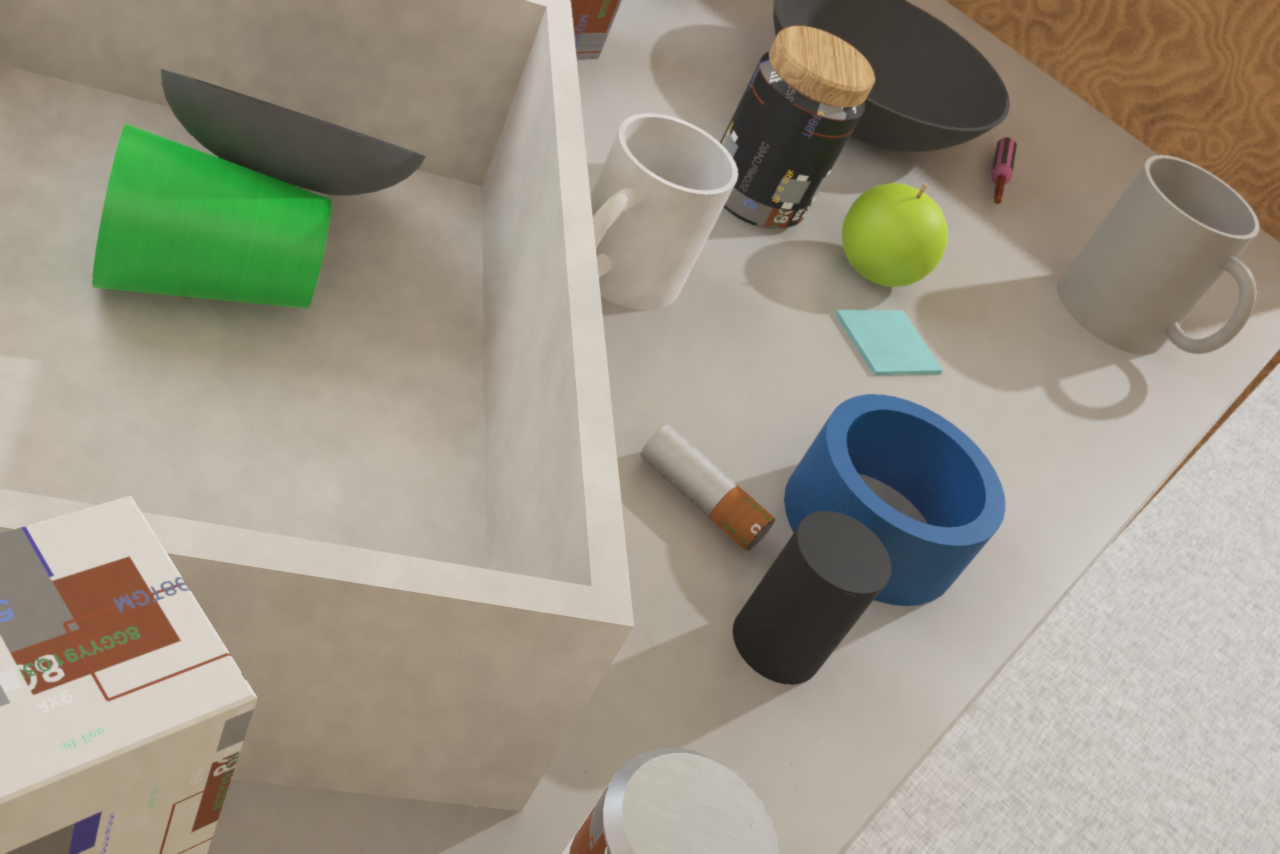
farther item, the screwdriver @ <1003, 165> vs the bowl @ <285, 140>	the screwdriver
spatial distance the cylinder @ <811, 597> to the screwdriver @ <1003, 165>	55.2 cm
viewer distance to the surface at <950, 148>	104.4 cm
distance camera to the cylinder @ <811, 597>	58.0 cm
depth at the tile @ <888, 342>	82.8 cm
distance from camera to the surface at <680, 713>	58.5 cm
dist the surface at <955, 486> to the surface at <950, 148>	41.6 cm
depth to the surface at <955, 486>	71.1 cm
